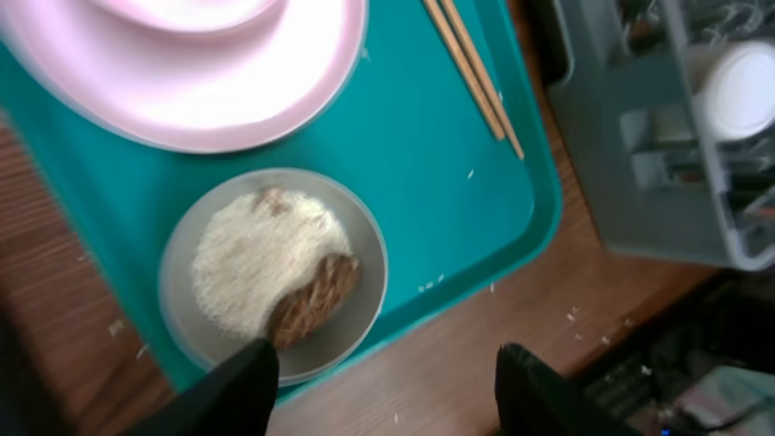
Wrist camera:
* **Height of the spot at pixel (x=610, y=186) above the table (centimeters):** 2.7
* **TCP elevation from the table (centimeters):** 18.1
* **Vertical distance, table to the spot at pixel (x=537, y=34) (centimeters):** 0.0
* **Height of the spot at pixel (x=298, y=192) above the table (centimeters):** 1.7
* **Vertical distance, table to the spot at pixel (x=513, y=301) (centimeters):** 0.0
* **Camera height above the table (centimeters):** 26.8
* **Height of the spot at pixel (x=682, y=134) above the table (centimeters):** 8.7
